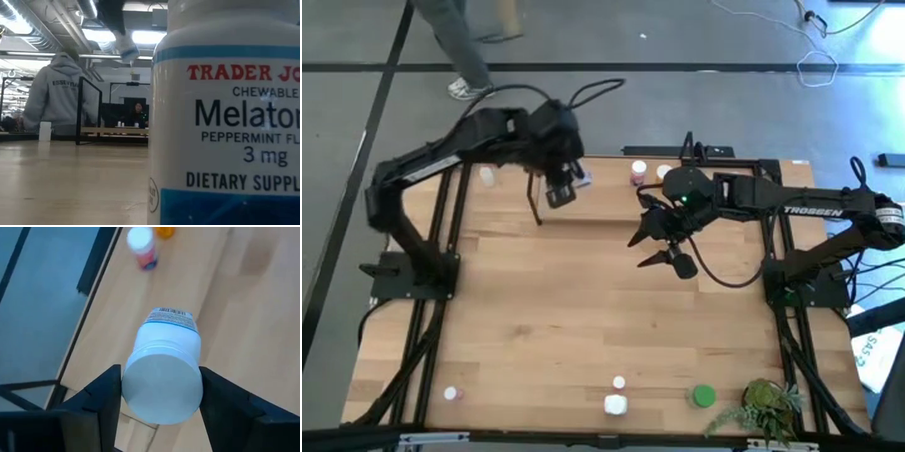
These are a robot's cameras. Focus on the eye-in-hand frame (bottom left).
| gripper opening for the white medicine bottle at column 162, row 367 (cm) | 3.4 |
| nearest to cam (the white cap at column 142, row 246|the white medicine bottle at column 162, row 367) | white medicine bottle |
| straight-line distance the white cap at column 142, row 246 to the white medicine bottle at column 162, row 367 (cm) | 27.0 |
